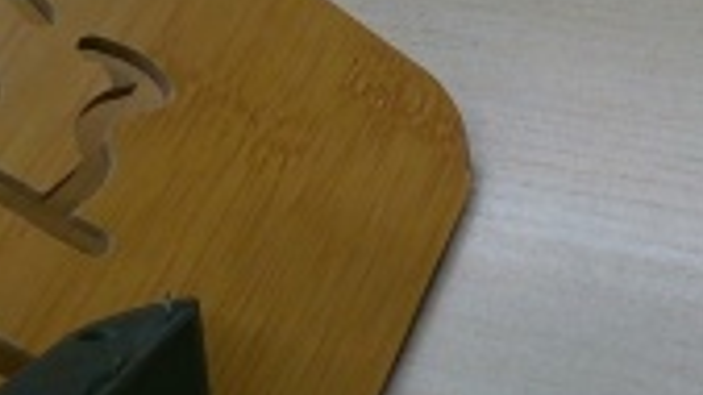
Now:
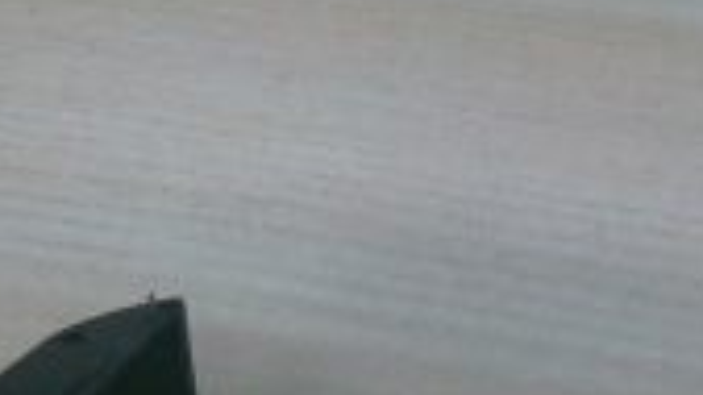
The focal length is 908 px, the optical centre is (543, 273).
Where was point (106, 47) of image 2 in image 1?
[490, 44]
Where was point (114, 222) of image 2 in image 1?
[507, 193]
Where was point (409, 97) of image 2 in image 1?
out of view
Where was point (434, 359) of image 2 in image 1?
out of view
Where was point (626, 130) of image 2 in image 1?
out of view
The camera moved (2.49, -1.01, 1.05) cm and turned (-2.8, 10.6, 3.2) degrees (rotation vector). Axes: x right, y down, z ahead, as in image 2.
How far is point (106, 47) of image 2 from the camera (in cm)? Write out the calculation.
In image 1: (490, 44)
Lens distortion: small
Corrected for the turn = (490, 44) rotated by (2.8, -10.6, -3.2) degrees = (301, -3)
Parallax in x = 301 − 106 = 195 px
Pixels from centre = 301 − 543 = -242 px
Depth = (focal length × move right − pixels from centre × move ahead) / parallax = (908 × 2.49 − (-242) × 1.05) / 195 = (2260.92 − (-254.1)) / 195 = 2515.02 / 195 = 12.9 cm
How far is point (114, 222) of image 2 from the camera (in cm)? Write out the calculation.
In image 1: (507, 193)
Lens distortion: small
Corrected for the turn = (507, 193) rotated by (2.8, -10.6, -3.2) degrees = (329, 152)
Parallax in x = 329 − 114 = 215 px
Pixels from centre = 329 − 543 = -214 px
Depth = (focal length × move right − pixels from centre × move ahead) / parallax = (908 × 2.49 − (-214) × 1.05) / 215 = (2260.92 − (-224.7)) / 215 = 2485.62 / 215 = 11.6 cm
